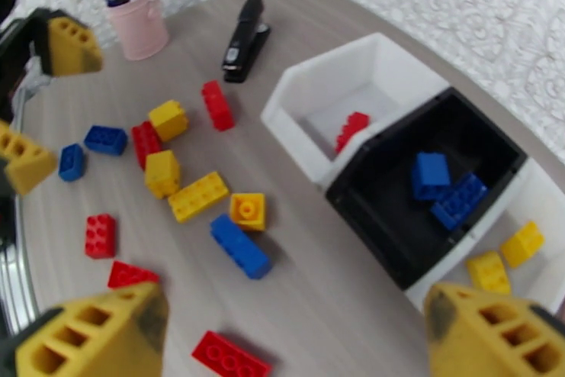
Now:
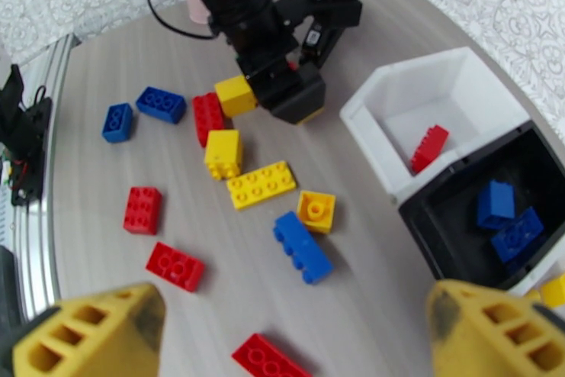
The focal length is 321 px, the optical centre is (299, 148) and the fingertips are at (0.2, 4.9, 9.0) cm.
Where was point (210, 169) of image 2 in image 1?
[152, 189]
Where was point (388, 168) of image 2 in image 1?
[309, 159]
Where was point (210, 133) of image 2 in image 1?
[147, 157]
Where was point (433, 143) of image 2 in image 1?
[353, 129]
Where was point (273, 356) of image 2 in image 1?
[230, 351]
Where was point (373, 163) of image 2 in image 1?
[295, 157]
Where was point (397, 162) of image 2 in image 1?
[316, 152]
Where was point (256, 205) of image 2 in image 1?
[196, 215]
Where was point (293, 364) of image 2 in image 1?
[250, 356]
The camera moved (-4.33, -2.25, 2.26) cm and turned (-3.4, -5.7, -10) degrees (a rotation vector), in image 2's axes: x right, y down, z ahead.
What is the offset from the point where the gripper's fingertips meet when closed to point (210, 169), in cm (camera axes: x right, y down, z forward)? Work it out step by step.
Same point in image 1: (152, 189)
Lens distortion: too large to triangulate
Estimated depth ≈ 31.3 cm
Right of the camera ≈ -8.9 cm
Down from the camera ≈ 2.0 cm
Offset = (right, down, depth) - fingertips = (-8.9, 2.0, 31.3) - (0.2, 4.9, 9.0) = (-9.1, -2.9, 22.3) cm
Is that point where the fingertips would close? no
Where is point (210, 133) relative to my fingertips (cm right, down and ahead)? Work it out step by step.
Same point in image 1: (147, 157)
Lens distortion: too large to triangulate
Estimated depth ≈ 32.7 cm
Right of the camera ≈ -9.3 cm
Down from the camera ≈ -1.5 cm
Offset = (right, down, depth) - fingertips = (-9.3, -1.5, 32.7) - (0.2, 4.9, 9.0) = (-9.5, -6.4, 23.7) cm
Is that point where the fingertips would close? no
